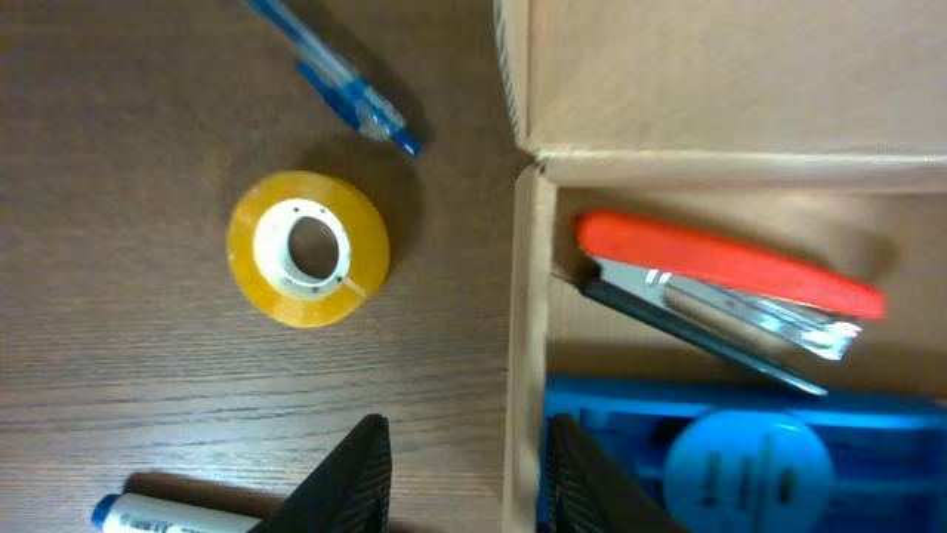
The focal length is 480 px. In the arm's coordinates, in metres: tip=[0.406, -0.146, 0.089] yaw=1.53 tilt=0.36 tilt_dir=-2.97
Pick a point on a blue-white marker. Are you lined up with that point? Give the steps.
Blue-white marker: pixel (129, 513)
Where the gripper would land: (492, 328)
Gap right in the image: about -0.149 m
Gap up in the image: about -0.079 m
Image right, in the arm's axes = (cos(yaw), sin(yaw)) = (cos(1.53), sin(1.53)) = (0.041, 0.999)
Image up, in the arm's axes = (-sin(yaw), cos(yaw)) = (-0.999, 0.041)
Move = gap right * image right + gap up * image up = -0.149 * (0.041, 0.999) + (-0.079) * (-0.999, 0.041) = (0.073, -0.152) m
Goal = tip + move = (0.406, -0.146) + (0.073, -0.152) = (0.479, -0.298) m
Distance to move = sqrt(0.073^2 + (-0.152)^2) = 0.169 m
Lined up (within 0.02 m)? 0.169 >= 0.02, so no
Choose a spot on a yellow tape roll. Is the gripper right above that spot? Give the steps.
Yellow tape roll: pixel (304, 301)
Where the gripper would land: (492, 328)
Gap right in the image: about -0.067 m
Gap up in the image: about 0.012 m
Image right, in the arm's axes = (cos(yaw), sin(yaw)) = (cos(1.53), sin(1.53)) = (0.041, 0.999)
Image up, in the arm's axes = (-sin(yaw), cos(yaw)) = (-0.999, 0.041)
Move = gap right * image right + gap up * image up = -0.067 * (0.041, 0.999) + 0.012 * (-0.999, 0.041) = (-0.015, -0.066) m
Goal = tip + move = (0.406, -0.146) + (-0.015, -0.066) = (0.391, -0.212) m
Distance to move = sqrt((-0.015)^2 + (-0.066)^2) = 0.068 m
Lined up (within 0.02 m)? 0.068 >= 0.02, so no
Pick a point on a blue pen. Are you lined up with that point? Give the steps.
Blue pen: pixel (366, 111)
Where the gripper would land: (492, 328)
Gap right in the image: about -0.045 m
Gap up in the image: about 0.079 m
Image right, in the arm's axes = (cos(yaw), sin(yaw)) = (cos(1.53), sin(1.53)) = (0.041, 0.999)
Image up, in the arm's axes = (-sin(yaw), cos(yaw)) = (-0.999, 0.041)
Move = gap right * image right + gap up * image up = -0.045 * (0.041, 0.999) + 0.079 * (-0.999, 0.041) = (-0.081, -0.042) m
Goal = tip + move = (0.406, -0.146) + (-0.081, -0.042) = (0.325, -0.188) m
Distance to move = sqrt((-0.081)^2 + (-0.042)^2) = 0.091 m
Lined up (within 0.02 m)? 0.091 >= 0.02, so no
